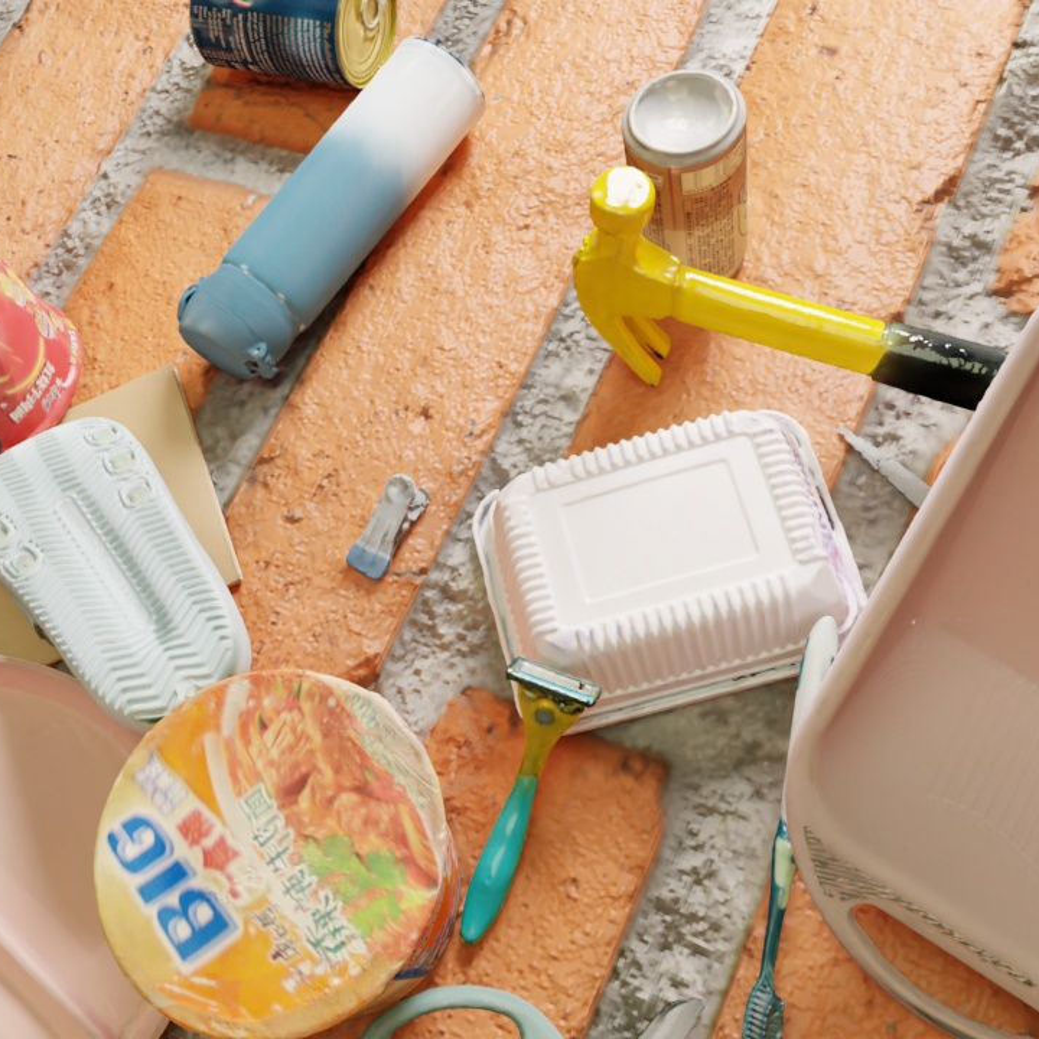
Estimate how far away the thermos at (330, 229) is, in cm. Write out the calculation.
Edges: (453, 55), (208, 361)
Actual size across the view ≈ 22.4 cm
Size in pixels = √((453 - 208)² + (361 - 55)²) = 392 px
Focal length ≈ 1320 px
Depth = focal length × actual size / size in pixels = 1320 × 22.4 / 392 = 75.4 cm
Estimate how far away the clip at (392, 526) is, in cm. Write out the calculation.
Edges: (414, 481), (360, 573)
Actual size across the view ≈ 5.6 cm
Size in pixels = √((414 - 360)² + (573 - 481)²) = 107 px
Depth = focal length × actual size / size in pixels = 1320 × 5.6 / 107 = 69.1 cm
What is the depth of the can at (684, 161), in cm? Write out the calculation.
Edges: (691, 70), (691, 267)
Actual size across the view ≈ 10.0 cm
Size in pixels = 267 - 70 = 197 px
Depth = focal length × actual size / size in pixels = 1320 × 10.0 / 197 = 67.0 cm
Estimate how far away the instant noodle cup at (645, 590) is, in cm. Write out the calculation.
Edges: (493, 618), (842, 523)
Actual size across the view ≈ 17.1 cm
Size in pixels = √((842 - 493)² + (618 - 523)²) = 362 px
Depth = focal length × actual size / size in pixels = 1320 × 17.1 / 362 = 62.4 cm
